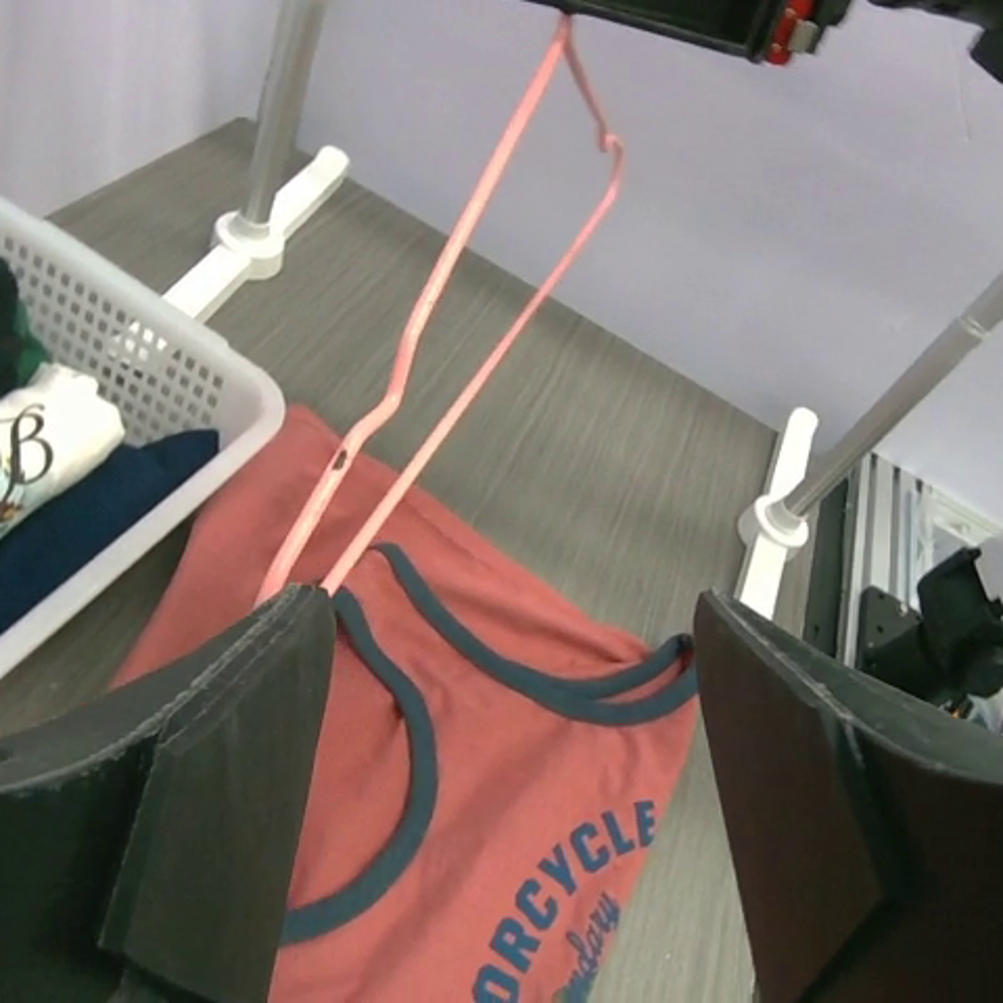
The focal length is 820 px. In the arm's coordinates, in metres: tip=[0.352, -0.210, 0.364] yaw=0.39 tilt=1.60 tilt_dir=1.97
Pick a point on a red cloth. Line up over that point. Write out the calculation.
Red cloth: at (502, 910)
Where the gripper would land: (277, 985)
Offset right in the picture: about 0.112 m
Offset up in the picture: about 0.045 m
Picture right, in the arm's axes = (cos(yaw), sin(yaw)) = (cos(0.39), sin(0.39)) = (0.925, 0.380)
Picture up, in the arm's axes = (-sin(yaw), cos(yaw)) = (-0.380, 0.925)
Move = offset right * picture right + offset up * picture up = 0.112 * (0.925, 0.380) + 0.045 * (-0.380, 0.925) = (0.087, 0.084) m
New position = tip + move = (0.352, -0.210) + (0.087, 0.084) = (0.439, -0.126) m
Length of the move = sqrt(0.087^2 + 0.084^2) = 0.121 m
Lined up before the move (within 0.02 m)? 0.121 >= 0.02, so no
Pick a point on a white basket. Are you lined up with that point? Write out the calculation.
White basket: at (174, 377)
Where the gripper would land: (277, 985)
Offset right in the picture: about -0.129 m
Offset up in the picture: about 0.308 m
Picture right, in the arm's axes = (cos(yaw), sin(yaw)) = (cos(0.39), sin(0.39)) = (0.925, 0.380)
Picture up, in the arm's axes = (-sin(yaw), cos(yaw)) = (-0.380, 0.925)
Move = offset right * picture right + offset up * picture up = -0.129 * (0.925, 0.380) + 0.308 * (-0.380, 0.925) = (-0.236, 0.236) m
New position = tip + move = (0.352, -0.210) + (-0.236, 0.236) = (0.116, 0.026) m
Length of the move = sqrt((-0.236)^2 + 0.236^2) = 0.334 m
Lined up (within 0.02 m)? 0.334 >= 0.02, so no
